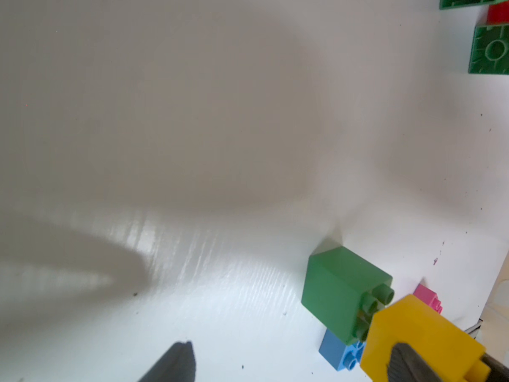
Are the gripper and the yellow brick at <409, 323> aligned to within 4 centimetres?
No
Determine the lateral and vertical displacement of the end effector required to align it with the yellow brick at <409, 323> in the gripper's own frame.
Right 6 centimetres, then down 2 centimetres
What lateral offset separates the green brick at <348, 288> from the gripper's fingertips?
Right 3 centimetres
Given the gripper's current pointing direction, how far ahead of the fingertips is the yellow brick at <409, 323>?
About 3 centimetres
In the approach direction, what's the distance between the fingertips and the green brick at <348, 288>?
About 5 centimetres
